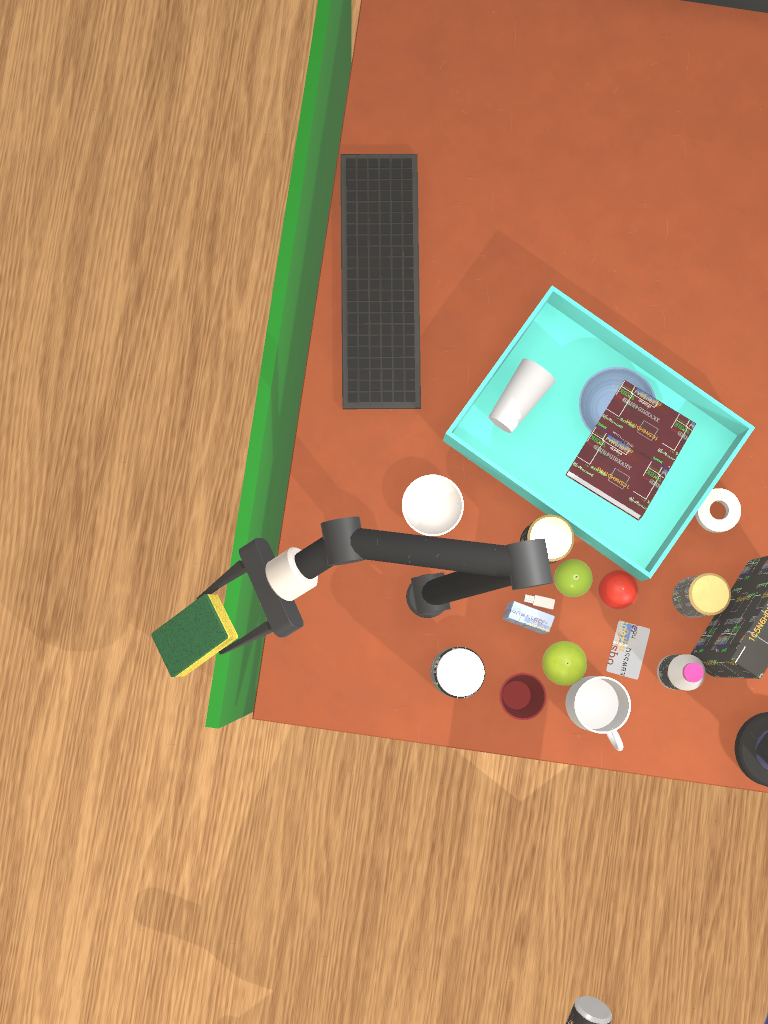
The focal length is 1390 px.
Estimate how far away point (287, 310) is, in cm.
218.4
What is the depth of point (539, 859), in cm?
302.8
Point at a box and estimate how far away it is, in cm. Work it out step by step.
Location: (528, 617)
Edge pixels: (506, 609), (550, 625)
Span in the image = sqrt((550 - 506)^2 + (625 - 609)^2) = 47 px
True span: about 7.4 cm
Depth = focal length * true span / span in the image = 1390 * 7.4 / 47 = 218.9 cm
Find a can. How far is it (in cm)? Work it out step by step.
Location: (701, 595)
Edge pixels: (697, 575), (705, 615)
Span in the image = sqrt((705 - 697)^2 + (615 - 575)^2) = 41 px
True span: about 6.3 cm
Depth = focal length * true span / span in the image = 1390 * 6.3 / 41 = 213.6 cm
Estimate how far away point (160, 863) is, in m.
3.010
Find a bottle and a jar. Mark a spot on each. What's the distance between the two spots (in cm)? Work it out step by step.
Bottle: at (681, 672), depth: about 215.5 cm
Jar: at (457, 672), depth: about 213.2 cm
Gap in the image plane: about 34.8 cm
Depth gap = 215.5 - 213.2 = 2.3 cm
Straight-line distance = sqrt(gap in the image plane^2 + depth gap^2) = sqrt(34.8^2 + 2.3^2) = 34.9 cm
